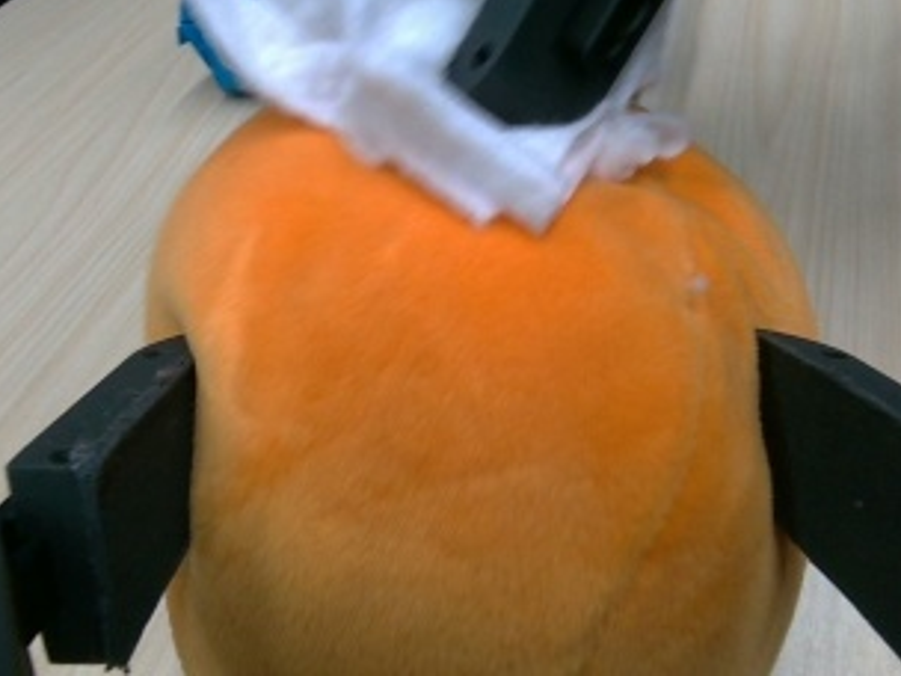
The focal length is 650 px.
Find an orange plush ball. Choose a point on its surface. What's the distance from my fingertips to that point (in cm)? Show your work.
Where the fingertips would meet: pixel (478, 363), depth ~ 11.4 cm
Orange plush ball: pixel (481, 505), depth ~ 6.5 cm
Ahead = object depth - fingertip depth = 6.5 - 11.4 = -4.9 cm
Right of the fingertips ~ -0.4 cm
Down from the fingertips ~ 1.1 cm
Distance = sqrt(ahead**2 + right**2 + down**2) = sqrt((-4.9)**2 + (-0.4)**2 + 1.1**2) = 5.0 cm
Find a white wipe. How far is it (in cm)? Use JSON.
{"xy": [333, 42], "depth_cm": 9.2}
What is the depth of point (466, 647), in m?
0.06
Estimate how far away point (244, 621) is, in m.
0.07
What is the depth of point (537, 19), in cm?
8.3
